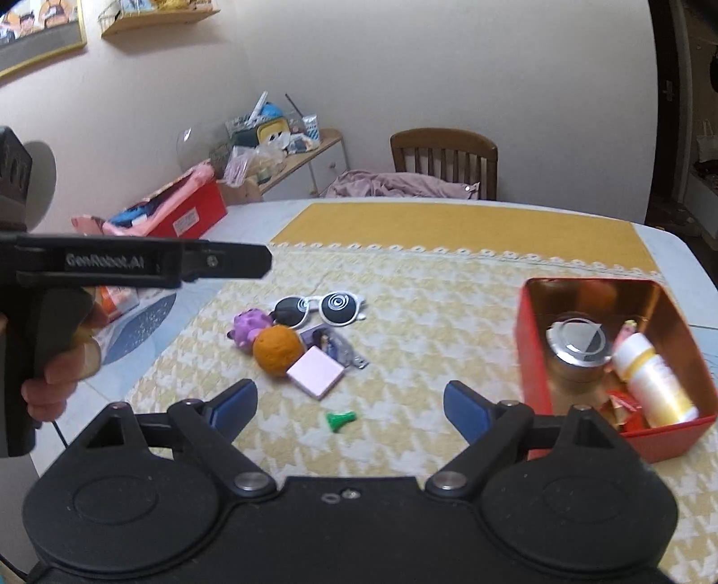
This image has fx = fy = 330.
> Is the red tin at pixel <534, 351> more distant from the camera than 10 cm?
yes
> How far away from the viewer does the red wrapper at pixel <622, 404> sit? [centimeters] Round it. Number only.
21
> Checking: how far is the desk at pixel <449, 315> from the round silver tin at pixel <579, 344>? [centimeters] Round it. Number only.
16
> the depth at the desk at pixel <449, 315>? [centimeters] Round it. Number only.
38
> Quick one: depth of the purple toy at pixel <249, 328>? [centimeters] Round it. Number only.
37
> Where along the depth axis is the round silver tin at pixel <579, 344>, counting from the camera? [centimeters] Round it. Number only.
27
